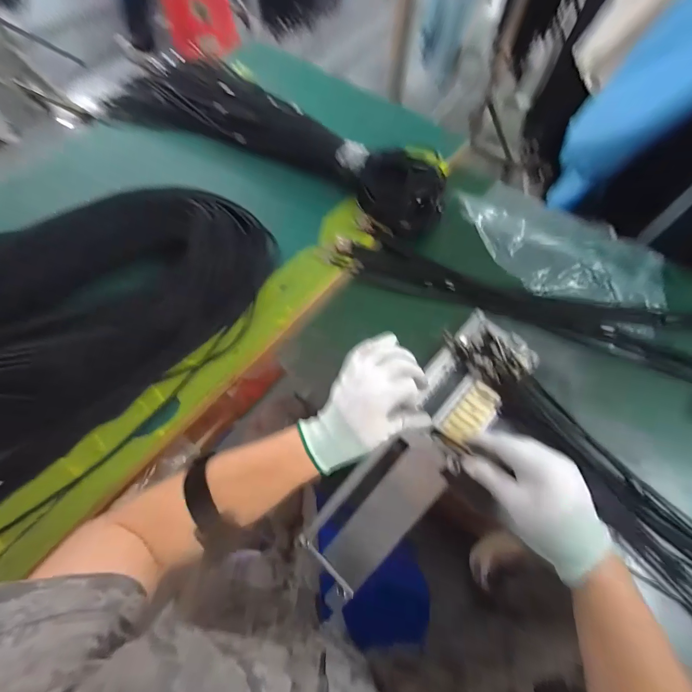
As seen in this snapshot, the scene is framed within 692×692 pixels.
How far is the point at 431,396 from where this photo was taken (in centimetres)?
41.7

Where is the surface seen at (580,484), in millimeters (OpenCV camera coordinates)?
(212, 125, 298)

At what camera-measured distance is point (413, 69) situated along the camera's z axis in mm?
1380

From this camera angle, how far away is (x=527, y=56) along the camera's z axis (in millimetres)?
1563

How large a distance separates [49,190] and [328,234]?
195.9 cm

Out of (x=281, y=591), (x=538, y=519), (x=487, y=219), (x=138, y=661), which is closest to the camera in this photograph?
(x=138, y=661)

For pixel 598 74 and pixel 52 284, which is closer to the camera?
pixel 52 284

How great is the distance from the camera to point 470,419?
1.327ft

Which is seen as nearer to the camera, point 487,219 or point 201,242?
point 201,242

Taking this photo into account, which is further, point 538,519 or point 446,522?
point 446,522

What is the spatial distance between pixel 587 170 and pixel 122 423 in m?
0.998

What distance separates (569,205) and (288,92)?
2.516 ft

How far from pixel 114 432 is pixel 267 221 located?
803 millimetres

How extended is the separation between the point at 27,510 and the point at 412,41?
181.2 cm

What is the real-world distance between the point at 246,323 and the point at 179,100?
0.471m

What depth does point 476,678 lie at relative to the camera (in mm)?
346

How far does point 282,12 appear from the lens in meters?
1.702

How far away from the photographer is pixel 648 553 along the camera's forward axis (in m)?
0.352

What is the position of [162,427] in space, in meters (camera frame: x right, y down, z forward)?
(-0.217, 0.096, 0.388)

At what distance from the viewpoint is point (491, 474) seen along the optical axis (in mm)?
319

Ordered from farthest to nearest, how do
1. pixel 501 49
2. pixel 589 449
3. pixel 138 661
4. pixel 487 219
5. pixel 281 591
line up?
pixel 501 49 > pixel 487 219 > pixel 281 591 > pixel 589 449 > pixel 138 661

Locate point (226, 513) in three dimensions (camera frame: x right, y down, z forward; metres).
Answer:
(-0.114, 0.160, 0.314)

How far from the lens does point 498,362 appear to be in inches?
17.13
